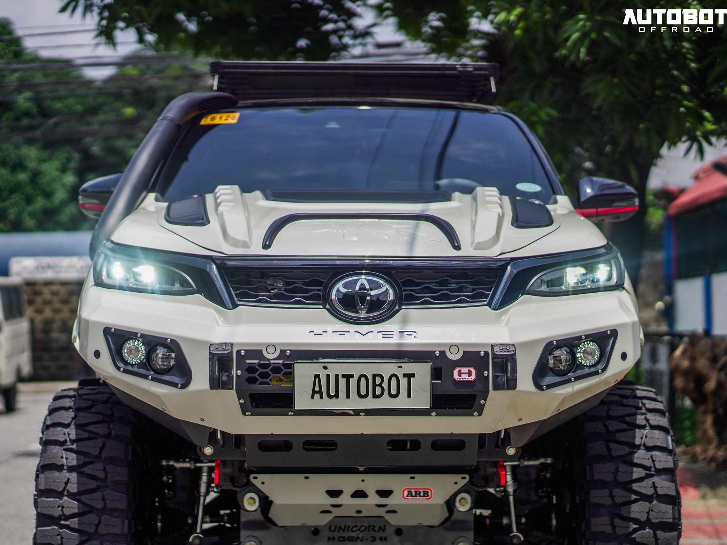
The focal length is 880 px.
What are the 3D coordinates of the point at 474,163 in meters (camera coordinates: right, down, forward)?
(0.50, -0.49, 3.92)

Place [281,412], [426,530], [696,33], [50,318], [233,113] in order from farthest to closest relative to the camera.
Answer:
[50,318], [696,33], [233,113], [426,530], [281,412]

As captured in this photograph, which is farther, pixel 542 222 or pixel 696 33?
pixel 696 33

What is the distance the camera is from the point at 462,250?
285 cm

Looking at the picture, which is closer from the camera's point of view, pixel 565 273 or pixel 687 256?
pixel 565 273

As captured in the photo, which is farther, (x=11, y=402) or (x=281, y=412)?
(x=11, y=402)

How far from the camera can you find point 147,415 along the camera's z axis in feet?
9.42

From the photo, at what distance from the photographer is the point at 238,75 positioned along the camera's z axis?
4.69 meters

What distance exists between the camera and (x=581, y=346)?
9.15 feet

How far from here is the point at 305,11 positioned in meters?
8.17

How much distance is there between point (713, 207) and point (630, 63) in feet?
31.5

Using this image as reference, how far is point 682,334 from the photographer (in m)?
7.96

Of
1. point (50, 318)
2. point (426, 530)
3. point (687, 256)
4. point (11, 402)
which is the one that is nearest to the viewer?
point (426, 530)

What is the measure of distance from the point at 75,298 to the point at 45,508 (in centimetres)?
1912

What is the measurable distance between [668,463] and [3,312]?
12513mm

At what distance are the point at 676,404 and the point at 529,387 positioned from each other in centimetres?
643

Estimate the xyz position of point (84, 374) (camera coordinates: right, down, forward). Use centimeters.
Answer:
(-297, 109, 936)

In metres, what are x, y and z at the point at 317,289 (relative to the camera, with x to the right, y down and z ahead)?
(-0.15, 0.06, 2.80)

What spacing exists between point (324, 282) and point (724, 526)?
3.56 metres

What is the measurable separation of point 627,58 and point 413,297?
3.73 meters

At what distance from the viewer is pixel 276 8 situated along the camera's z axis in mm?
7827

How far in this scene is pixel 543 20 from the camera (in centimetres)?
589

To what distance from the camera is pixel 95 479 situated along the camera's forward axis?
9.48 ft
